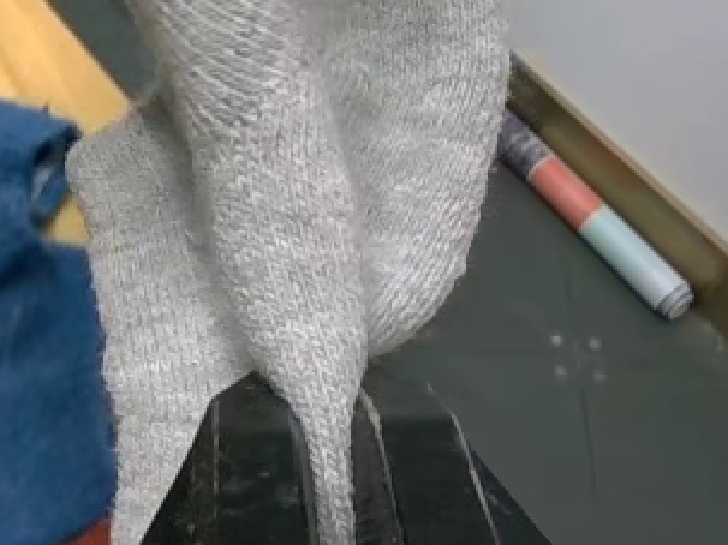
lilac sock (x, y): No lilac sock in view.
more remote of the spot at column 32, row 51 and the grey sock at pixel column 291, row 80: The spot at column 32, row 51.
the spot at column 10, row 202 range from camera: 0.275 metres.
